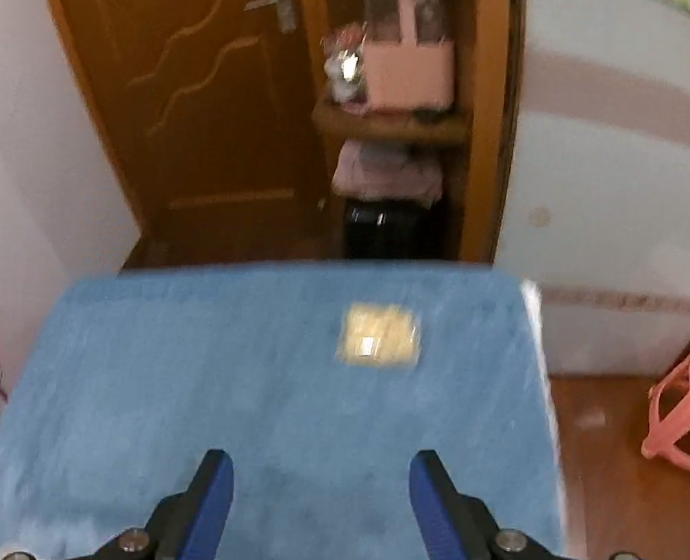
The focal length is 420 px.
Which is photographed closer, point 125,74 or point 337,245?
point 125,74

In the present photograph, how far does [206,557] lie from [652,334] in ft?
4.15

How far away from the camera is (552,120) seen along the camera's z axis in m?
0.62

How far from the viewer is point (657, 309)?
0.89 meters

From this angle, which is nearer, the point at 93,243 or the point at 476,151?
the point at 476,151

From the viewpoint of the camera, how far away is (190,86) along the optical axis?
1.25m

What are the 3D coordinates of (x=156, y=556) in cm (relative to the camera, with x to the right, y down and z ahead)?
(-3.8, 5.4, 6.4)

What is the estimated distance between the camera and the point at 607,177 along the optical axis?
677mm

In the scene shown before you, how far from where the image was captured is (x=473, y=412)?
14.68 inches

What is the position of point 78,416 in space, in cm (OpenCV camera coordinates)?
(-31.1, 14.9, 39.8)

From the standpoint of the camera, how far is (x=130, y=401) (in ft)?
1.35

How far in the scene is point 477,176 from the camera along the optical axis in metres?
0.71

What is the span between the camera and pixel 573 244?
80.3 cm

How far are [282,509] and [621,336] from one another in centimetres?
105.9

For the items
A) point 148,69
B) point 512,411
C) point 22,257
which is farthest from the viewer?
point 148,69

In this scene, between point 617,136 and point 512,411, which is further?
point 617,136

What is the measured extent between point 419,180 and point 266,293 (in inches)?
25.82

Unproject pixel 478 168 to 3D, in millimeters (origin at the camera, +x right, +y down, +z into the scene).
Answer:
(234, -201, 697)

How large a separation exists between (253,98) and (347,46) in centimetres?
41.1

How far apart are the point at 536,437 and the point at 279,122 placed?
1.27 metres

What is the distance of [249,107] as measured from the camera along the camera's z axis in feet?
4.28

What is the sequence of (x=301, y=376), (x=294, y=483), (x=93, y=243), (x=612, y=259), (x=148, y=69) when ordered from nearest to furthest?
(x=294, y=483), (x=301, y=376), (x=612, y=259), (x=148, y=69), (x=93, y=243)

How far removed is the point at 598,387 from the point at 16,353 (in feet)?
5.88
